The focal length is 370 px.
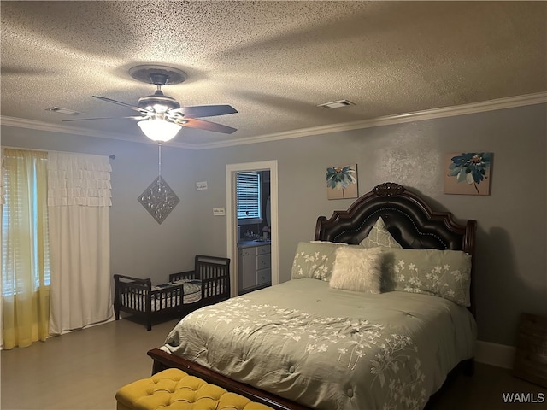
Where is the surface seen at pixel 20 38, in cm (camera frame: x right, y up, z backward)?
(-134, 88, -198)

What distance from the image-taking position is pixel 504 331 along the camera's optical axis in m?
3.38

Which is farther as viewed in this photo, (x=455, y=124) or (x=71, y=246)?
(x=71, y=246)

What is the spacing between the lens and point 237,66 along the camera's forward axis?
7.93 feet

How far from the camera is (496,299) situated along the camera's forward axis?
3410 mm

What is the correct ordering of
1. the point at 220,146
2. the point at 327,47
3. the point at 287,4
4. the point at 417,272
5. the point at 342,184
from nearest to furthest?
the point at 287,4, the point at 327,47, the point at 417,272, the point at 342,184, the point at 220,146

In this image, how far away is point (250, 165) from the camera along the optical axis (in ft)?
16.9

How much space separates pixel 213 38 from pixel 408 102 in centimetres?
208

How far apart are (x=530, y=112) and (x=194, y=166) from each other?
14.2 feet

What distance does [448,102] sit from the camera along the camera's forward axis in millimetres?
3367

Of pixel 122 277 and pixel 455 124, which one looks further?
pixel 122 277

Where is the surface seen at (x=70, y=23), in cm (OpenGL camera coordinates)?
(-100, 89, -184)

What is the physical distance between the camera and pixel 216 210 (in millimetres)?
5625

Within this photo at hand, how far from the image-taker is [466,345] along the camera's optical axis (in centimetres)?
300

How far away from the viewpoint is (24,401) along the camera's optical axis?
111 inches

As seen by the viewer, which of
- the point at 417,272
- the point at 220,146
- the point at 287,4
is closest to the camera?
the point at 287,4

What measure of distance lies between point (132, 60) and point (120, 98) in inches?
36.3

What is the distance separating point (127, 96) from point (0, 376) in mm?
2629

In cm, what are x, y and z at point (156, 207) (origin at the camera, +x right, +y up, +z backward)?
(-165, -4, -529)

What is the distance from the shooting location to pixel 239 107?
3465mm

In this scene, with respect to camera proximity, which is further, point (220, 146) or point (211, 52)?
point (220, 146)

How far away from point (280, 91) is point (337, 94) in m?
0.48

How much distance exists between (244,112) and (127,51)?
1.61 m
